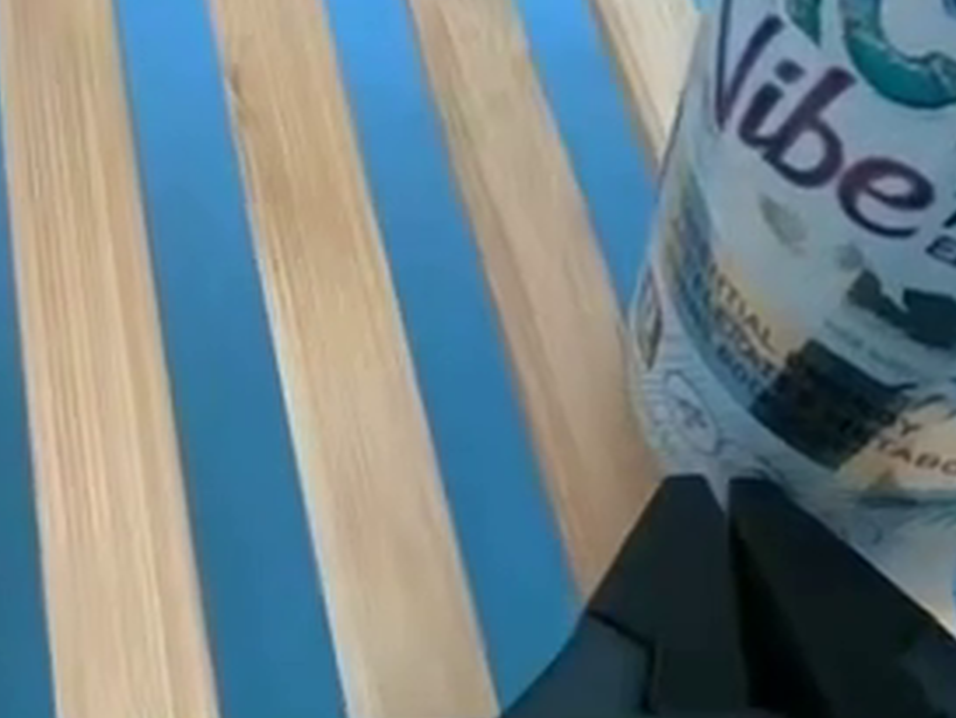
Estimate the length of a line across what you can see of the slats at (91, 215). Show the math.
Real size ≈ 1.5 cm
Opposite edges: (11, 224), (140, 210)
Apparent size = √((140 − 11)² + (224 − 210)²) = 130 px
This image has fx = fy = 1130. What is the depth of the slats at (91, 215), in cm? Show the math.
Depth = focal length × real size ÷ apparent size = 1130 × 1.5 ÷ 130 = 13.0 cm
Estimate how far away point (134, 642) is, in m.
0.12
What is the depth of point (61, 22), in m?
0.15
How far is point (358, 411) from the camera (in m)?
0.13
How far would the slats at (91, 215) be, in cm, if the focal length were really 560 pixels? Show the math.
Depth = focal length × real size ÷ apparent size = 560 × 1.5 ÷ 130 = 6.5 cm
